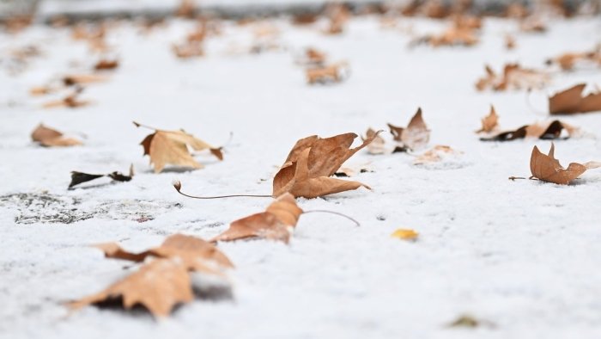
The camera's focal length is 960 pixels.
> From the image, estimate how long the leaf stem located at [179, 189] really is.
At its longest, the leaf stem located at [179, 189] measures roughly 12.0 cm.
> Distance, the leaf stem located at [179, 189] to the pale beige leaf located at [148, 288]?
A string stretched from the leaf stem located at [179, 189] to the pale beige leaf located at [148, 288] would measure 34.2 cm.
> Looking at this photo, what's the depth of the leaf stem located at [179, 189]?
Looking through the camera, the leaf stem located at [179, 189] is about 119.1 cm away.
